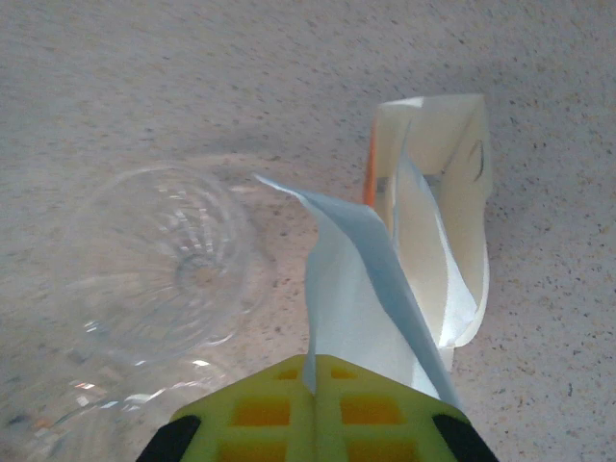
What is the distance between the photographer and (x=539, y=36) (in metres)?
0.303

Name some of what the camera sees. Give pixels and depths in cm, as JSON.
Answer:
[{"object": "open filter box", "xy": [438, 183], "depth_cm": 26.1}, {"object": "white coffee filter", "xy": [361, 279], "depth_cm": 12.0}]

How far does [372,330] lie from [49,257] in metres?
0.273

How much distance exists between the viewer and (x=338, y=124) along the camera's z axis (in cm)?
29.6

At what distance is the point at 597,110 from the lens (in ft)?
0.930

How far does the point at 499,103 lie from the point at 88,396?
370 mm

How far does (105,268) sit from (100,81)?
0.165 m

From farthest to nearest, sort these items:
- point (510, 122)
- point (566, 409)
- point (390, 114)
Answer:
point (510, 122) > point (566, 409) > point (390, 114)

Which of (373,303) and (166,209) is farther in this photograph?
(166,209)

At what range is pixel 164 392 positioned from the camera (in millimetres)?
255

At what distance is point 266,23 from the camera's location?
1.066ft

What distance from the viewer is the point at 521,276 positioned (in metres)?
0.257

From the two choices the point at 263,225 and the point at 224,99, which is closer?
the point at 263,225

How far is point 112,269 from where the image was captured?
0.279m

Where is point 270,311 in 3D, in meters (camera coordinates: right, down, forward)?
(-0.027, 0.053, 0.263)

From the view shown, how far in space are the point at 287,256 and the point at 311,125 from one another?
0.348 feet

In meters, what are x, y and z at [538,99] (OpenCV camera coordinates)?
(0.178, -0.105, 0.289)

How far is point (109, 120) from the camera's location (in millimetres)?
312
